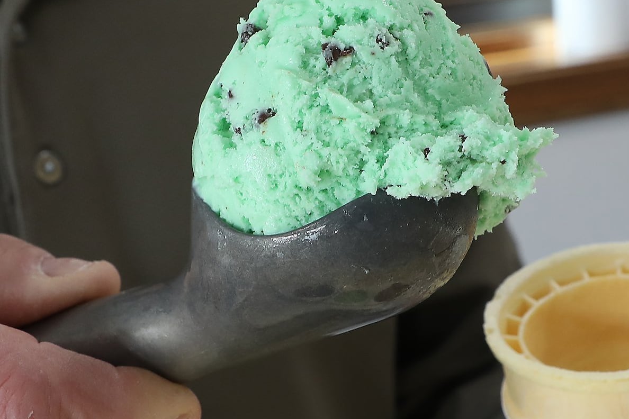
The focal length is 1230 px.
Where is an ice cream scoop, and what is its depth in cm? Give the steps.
Pixel: (273, 285)
Edges: (40, 339), (474, 228)
Size in pixels = √((474 - 40)² + (339 - 228)²) = 448 px
Real size ≈ 8.8 cm
Distance from the camera = focal length · real size / size in pixels = 1230 · 8.8 / 448 = 24.2 cm
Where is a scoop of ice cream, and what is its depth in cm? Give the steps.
Pixel: (355, 108)
Edges: (203, 102), (550, 130)
Size in pixels = √((550 - 203)² + (130 - 102)²) = 348 px
Real size ≈ 6.8 cm
Distance from the camera = focal length · real size / size in pixels = 1230 · 6.8 / 348 = 24.0 cm
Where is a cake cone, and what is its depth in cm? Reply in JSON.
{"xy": [617, 349], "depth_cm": 33.2}
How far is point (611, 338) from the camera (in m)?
0.332
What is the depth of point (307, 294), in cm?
23.8
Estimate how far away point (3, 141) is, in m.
0.356
